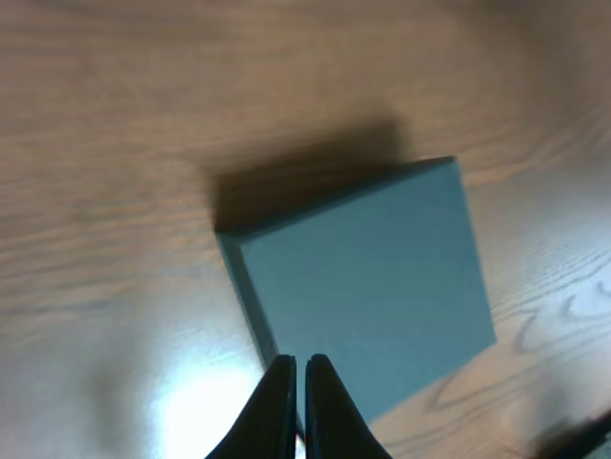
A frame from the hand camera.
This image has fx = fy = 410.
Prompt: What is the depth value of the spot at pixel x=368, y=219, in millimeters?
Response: 325 millimeters

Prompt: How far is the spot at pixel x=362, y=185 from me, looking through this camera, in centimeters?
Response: 36.7 centimeters

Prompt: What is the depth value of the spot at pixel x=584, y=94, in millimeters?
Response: 541 millimeters

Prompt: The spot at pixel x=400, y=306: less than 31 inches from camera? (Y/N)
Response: Y

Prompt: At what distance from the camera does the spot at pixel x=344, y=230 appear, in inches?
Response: 12.5 inches

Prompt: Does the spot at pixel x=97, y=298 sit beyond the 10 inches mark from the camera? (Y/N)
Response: Y

